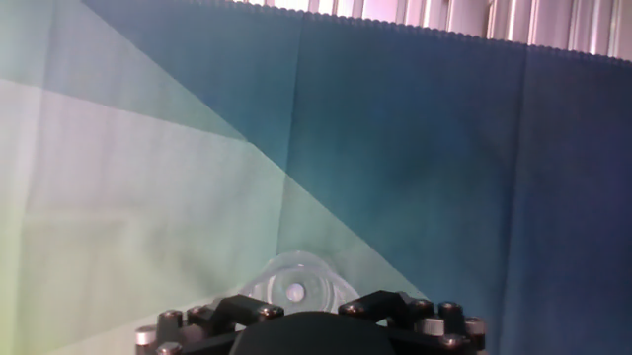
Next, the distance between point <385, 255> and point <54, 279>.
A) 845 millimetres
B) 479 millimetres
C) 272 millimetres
C
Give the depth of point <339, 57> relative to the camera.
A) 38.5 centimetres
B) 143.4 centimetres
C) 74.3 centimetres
A
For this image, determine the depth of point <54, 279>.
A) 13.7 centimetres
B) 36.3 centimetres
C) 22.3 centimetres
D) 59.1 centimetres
B
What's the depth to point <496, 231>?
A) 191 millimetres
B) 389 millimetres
B
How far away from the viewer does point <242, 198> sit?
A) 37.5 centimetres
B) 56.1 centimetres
A
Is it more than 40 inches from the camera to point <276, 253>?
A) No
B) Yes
A
